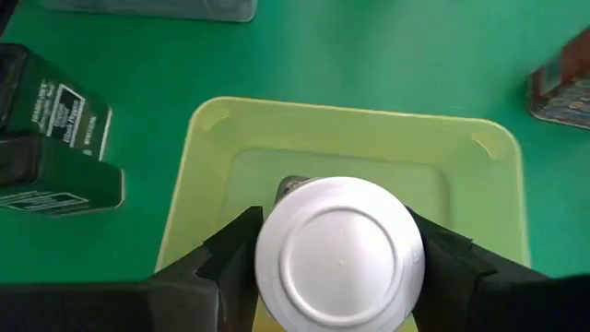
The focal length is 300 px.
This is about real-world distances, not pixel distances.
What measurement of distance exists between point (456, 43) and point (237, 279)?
0.946ft

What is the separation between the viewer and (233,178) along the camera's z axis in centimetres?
23.8

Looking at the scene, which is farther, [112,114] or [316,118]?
[112,114]

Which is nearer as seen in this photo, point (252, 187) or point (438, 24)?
point (252, 187)

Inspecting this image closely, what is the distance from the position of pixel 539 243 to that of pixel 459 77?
0.145 m

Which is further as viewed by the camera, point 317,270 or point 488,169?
point 488,169

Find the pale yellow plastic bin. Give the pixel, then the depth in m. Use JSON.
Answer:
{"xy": [215, 156], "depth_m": 0.209}

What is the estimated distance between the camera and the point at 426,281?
80 millimetres

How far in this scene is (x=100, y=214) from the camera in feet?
0.778

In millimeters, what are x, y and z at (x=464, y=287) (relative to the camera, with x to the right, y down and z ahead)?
(37, 26, 65)

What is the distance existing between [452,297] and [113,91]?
0.994 feet

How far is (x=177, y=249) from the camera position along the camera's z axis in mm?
170

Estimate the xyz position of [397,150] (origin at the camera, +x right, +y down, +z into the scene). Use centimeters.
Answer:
(7.2, -1.2, 21.3)

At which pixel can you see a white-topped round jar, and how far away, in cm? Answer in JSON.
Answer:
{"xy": [339, 254], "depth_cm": 8.1}

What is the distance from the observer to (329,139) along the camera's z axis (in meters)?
0.210

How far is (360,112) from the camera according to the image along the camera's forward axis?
0.176m

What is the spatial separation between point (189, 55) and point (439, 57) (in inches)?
9.00

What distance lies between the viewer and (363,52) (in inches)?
10.65

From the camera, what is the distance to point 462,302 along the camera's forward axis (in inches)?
2.58
